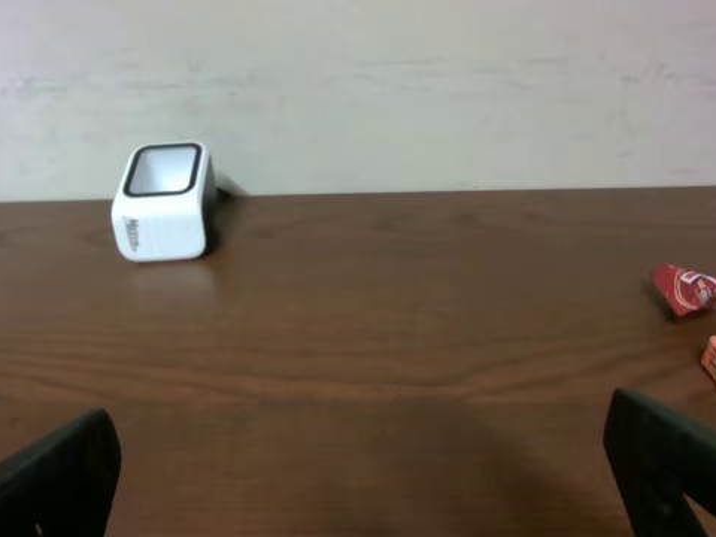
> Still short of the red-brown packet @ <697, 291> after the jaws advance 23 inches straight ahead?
No.
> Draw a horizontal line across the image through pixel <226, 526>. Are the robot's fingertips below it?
No.
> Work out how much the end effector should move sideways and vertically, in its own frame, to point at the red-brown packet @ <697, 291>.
The alignment correction needed for the red-brown packet @ <697, 291> in the end effector's frame is 0.256 metres right and 0.093 metres down.
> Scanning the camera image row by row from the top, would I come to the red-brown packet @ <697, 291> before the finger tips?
Yes.
